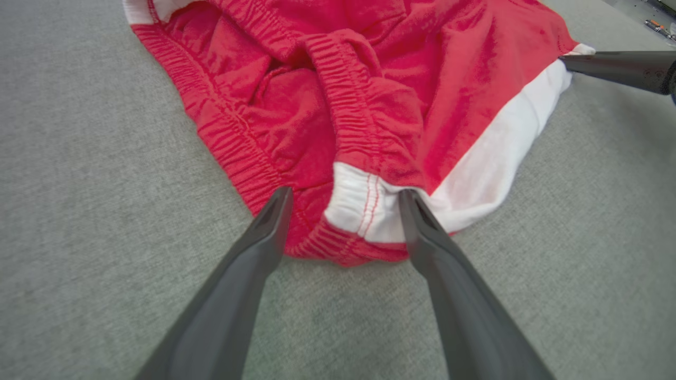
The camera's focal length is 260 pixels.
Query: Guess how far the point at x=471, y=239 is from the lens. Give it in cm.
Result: 11.7 cm.
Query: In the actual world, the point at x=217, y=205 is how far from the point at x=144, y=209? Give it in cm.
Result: 2.8 cm.
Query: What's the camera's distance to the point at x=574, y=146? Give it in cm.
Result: 15.9 cm.
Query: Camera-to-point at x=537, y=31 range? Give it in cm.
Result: 19.7 cm.
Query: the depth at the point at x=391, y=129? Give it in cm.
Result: 10.0 cm.
